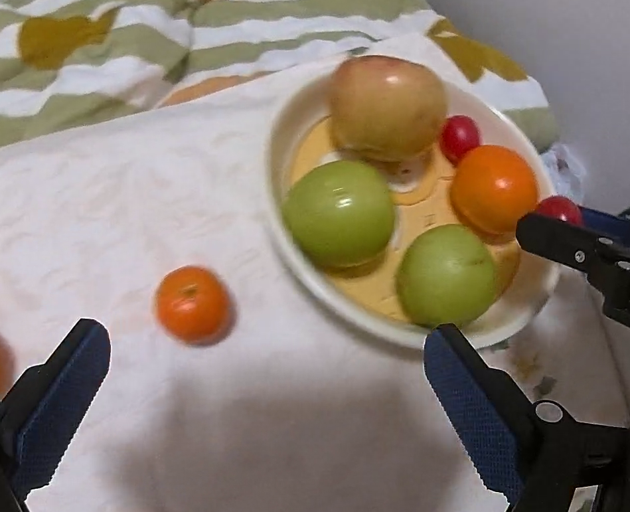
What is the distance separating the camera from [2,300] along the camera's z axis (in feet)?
0.589

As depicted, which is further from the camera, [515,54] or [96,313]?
[515,54]

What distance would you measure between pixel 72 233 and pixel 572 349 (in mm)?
322

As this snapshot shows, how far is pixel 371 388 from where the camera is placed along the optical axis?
20.5 centimetres

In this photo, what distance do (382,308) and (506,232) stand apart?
91 millimetres

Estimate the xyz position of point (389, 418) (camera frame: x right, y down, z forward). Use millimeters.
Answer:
(40, 85, 200)

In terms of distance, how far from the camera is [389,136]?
0.212m

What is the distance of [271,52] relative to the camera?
529 millimetres

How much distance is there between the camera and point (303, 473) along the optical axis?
18.1 centimetres

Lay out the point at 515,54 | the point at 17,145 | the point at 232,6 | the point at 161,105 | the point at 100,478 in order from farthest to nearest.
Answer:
the point at 515,54 > the point at 232,6 > the point at 161,105 > the point at 17,145 > the point at 100,478

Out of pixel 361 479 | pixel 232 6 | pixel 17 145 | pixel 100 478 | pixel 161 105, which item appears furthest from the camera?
pixel 232 6

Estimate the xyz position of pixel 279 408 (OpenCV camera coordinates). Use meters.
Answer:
(-0.016, 0.076, 0.192)

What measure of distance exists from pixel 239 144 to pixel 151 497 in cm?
21.3

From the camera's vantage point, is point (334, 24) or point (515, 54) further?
point (515, 54)

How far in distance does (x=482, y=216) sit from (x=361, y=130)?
8.7cm

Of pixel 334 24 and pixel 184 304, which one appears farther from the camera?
pixel 334 24

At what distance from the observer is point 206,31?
1.884ft

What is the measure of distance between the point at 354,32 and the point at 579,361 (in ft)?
1.914

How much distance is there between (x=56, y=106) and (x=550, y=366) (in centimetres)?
53.9

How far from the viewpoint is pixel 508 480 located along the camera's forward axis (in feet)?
0.221

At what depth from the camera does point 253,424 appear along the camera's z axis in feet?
0.612

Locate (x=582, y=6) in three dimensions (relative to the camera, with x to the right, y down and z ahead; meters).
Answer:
(0.505, -0.425, 0.521)

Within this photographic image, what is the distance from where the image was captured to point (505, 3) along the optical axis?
2.242ft
